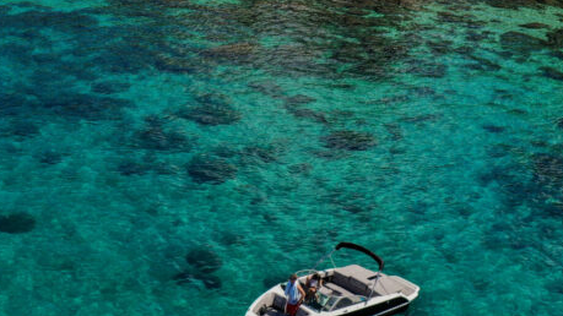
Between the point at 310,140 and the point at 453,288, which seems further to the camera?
the point at 310,140

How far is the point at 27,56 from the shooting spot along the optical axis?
146 feet

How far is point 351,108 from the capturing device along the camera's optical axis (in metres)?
41.3

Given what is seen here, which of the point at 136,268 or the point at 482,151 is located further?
the point at 482,151

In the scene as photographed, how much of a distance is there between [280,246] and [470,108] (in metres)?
19.9

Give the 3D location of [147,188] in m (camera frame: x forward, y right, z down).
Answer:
(31.18, -6.11, 1.38)

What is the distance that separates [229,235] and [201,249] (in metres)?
1.45

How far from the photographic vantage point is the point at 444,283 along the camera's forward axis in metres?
27.5

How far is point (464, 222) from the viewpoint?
104 feet

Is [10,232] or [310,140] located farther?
[310,140]

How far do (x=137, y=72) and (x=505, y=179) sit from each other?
73.5 ft

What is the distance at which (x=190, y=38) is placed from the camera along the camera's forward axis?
50.6m

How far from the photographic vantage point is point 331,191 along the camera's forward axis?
32.4m

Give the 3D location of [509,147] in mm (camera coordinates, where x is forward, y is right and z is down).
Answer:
(38909, 11905, -687)

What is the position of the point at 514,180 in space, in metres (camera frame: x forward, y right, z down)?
(35.59, 11.05, 0.96)

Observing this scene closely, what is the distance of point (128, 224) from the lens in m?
28.5

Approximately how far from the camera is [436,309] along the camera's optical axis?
85.8 feet

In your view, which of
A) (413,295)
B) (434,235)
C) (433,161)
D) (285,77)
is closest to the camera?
(413,295)

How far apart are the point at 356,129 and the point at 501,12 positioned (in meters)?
31.6

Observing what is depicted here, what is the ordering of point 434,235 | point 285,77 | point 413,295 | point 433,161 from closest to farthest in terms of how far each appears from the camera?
point 413,295 → point 434,235 → point 433,161 → point 285,77

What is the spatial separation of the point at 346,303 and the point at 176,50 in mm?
29005

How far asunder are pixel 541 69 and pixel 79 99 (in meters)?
31.9

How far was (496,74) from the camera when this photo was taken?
48854 mm
